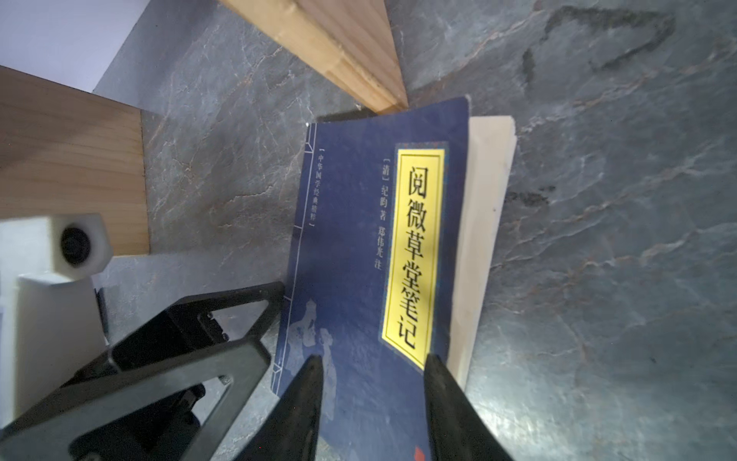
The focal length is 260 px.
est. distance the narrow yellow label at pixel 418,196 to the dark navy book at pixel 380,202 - 2.5 centimetres
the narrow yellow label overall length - 9.2 centimetres
